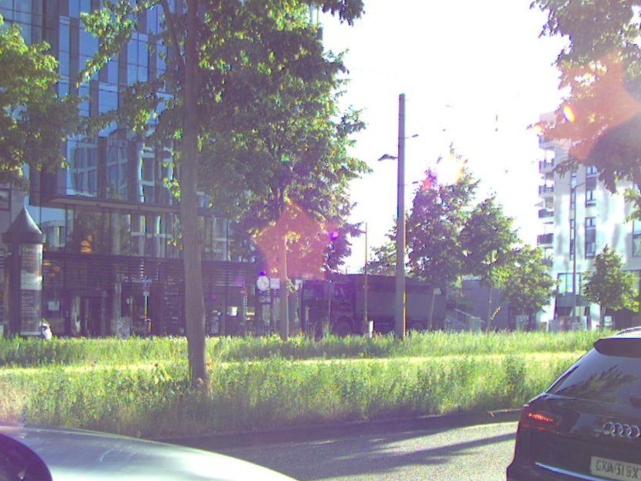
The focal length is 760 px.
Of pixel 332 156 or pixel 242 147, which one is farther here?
pixel 332 156

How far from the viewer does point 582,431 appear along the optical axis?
15.2ft

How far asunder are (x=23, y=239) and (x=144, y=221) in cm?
2651

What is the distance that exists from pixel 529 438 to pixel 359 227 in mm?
34580

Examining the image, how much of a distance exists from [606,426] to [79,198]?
44.4 metres

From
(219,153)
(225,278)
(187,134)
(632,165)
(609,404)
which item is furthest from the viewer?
(225,278)

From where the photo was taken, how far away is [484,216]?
30.0 metres

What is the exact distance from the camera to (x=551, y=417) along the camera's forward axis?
4859 millimetres

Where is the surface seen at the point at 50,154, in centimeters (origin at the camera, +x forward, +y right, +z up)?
(1979, -723, 227)

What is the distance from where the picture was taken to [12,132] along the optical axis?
704 inches

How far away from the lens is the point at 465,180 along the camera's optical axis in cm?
4589

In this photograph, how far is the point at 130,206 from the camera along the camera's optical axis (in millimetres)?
49796

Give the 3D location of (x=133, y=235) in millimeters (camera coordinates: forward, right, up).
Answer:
(54020, -13545, 436)

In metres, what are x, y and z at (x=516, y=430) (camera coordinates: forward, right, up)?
(4.98, 1.20, -1.15)

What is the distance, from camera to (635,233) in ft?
52.7

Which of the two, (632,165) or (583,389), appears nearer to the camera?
(583,389)

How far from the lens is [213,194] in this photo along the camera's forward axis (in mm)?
22326

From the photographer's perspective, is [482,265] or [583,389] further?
[482,265]

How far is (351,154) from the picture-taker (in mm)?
24490

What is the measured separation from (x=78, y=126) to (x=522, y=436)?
6146 mm

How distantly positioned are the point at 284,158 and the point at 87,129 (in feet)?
46.9

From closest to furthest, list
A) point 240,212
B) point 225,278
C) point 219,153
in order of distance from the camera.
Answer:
point 219,153
point 240,212
point 225,278

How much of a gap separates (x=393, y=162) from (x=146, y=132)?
19924mm
